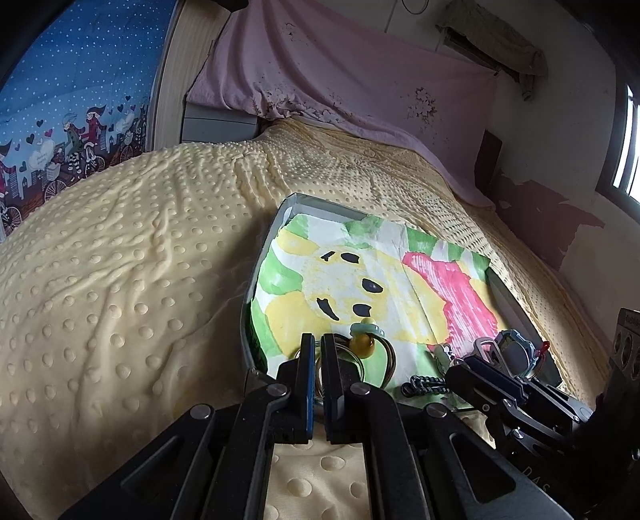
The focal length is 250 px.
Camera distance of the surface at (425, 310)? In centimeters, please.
Around 24.0 cm.
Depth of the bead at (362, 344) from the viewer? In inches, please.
Around 6.4 in.
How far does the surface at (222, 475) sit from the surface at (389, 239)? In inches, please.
Around 12.5 in.
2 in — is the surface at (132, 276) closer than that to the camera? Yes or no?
No.
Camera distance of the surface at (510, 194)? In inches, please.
Around 44.7 in.
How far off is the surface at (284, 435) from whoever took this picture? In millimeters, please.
Around 65 mm.
